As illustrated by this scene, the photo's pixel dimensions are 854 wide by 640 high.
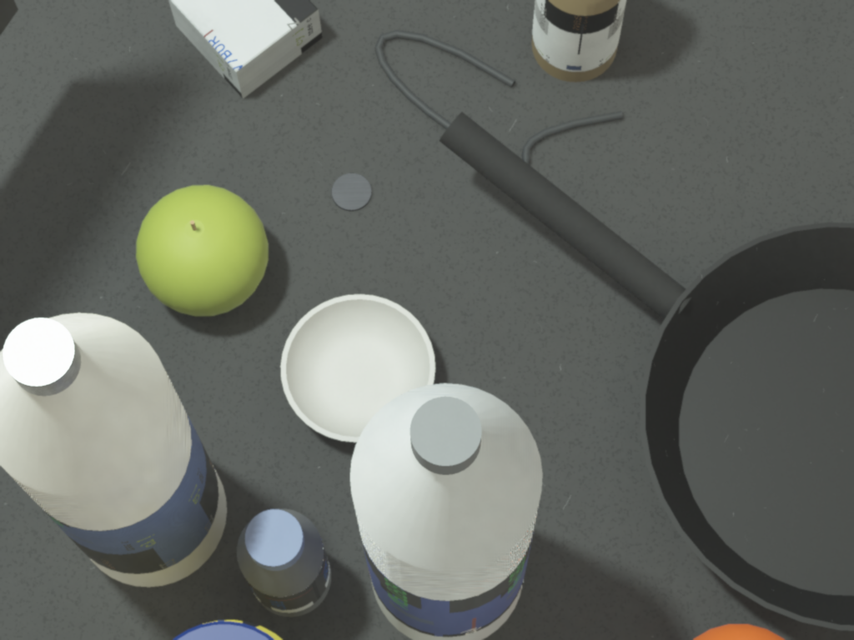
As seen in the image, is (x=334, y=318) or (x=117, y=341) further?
(x=334, y=318)

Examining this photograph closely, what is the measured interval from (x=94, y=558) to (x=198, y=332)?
0.545 ft

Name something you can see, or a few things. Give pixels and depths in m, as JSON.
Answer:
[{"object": "coin", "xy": [351, 192], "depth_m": 1.139}]

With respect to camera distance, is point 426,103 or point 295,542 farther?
point 426,103

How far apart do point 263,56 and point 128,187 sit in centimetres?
11.6

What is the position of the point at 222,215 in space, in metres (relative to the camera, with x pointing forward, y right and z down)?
(1.064, -0.118, -0.060)

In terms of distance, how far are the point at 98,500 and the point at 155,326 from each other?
0.27 m

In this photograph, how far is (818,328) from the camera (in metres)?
1.10

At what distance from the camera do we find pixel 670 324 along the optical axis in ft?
3.50

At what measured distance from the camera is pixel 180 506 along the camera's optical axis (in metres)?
0.95

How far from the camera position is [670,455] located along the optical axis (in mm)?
1066

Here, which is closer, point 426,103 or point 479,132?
point 479,132

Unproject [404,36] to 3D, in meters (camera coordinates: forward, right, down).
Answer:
(1.170, -0.014, -0.180)

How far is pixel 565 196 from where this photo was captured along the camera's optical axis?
42.34 inches

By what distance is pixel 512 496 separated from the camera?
82.0cm

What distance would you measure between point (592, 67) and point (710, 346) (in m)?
0.19

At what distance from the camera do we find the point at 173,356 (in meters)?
1.11

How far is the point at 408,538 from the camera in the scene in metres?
0.82
